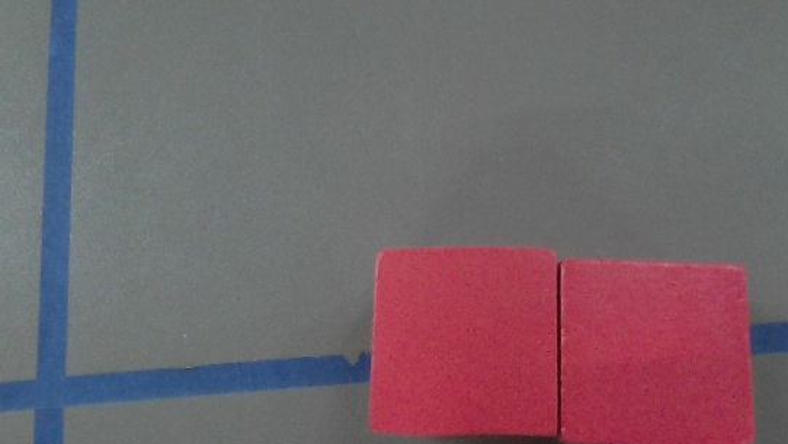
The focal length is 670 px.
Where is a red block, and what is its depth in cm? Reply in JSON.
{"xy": [654, 371], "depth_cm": 17.9}
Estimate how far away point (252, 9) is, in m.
0.26
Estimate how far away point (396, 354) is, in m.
0.18
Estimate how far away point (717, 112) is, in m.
0.24
